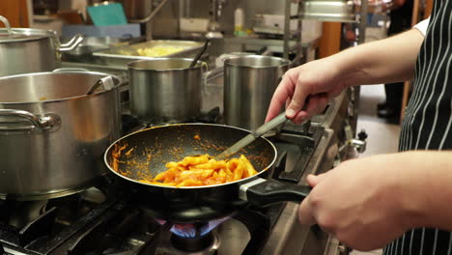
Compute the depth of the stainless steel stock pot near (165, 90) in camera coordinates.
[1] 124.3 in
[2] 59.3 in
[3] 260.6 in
[2]

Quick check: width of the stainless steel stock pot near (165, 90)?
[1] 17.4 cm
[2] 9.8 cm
[1]

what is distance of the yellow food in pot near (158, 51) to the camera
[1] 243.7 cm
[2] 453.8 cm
[1]

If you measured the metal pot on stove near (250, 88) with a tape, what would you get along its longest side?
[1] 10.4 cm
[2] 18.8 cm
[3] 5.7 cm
[2]

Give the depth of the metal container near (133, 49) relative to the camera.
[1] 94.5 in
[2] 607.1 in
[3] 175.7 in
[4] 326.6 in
[1]

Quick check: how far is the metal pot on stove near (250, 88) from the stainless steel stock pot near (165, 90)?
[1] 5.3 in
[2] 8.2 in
[2]

